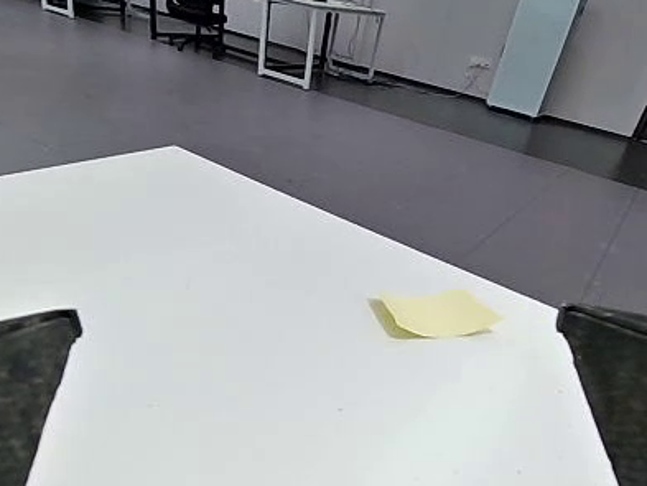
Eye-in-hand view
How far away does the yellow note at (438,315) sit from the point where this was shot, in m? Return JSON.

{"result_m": 0.374}

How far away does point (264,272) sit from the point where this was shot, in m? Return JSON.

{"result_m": 0.399}

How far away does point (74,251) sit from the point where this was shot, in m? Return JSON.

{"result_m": 0.384}

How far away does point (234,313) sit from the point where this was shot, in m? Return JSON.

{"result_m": 0.341}

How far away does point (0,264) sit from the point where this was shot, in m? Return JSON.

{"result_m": 0.356}

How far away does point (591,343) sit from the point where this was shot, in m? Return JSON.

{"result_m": 0.081}

